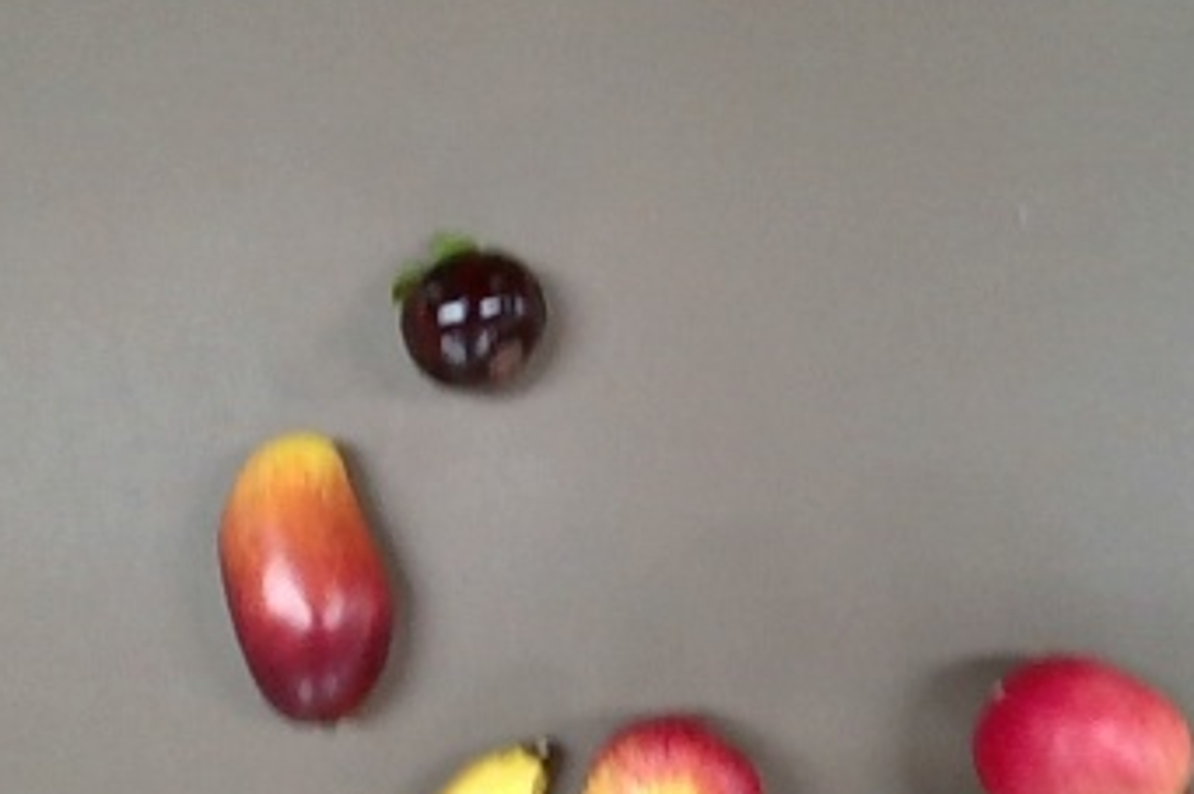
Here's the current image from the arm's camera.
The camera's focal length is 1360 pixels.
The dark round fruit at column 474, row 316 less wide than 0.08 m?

Yep.

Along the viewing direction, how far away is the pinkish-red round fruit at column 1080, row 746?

0.504 m.

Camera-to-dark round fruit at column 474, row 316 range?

0.548 m.

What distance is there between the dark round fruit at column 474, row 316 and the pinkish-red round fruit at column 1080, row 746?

0.285 m.

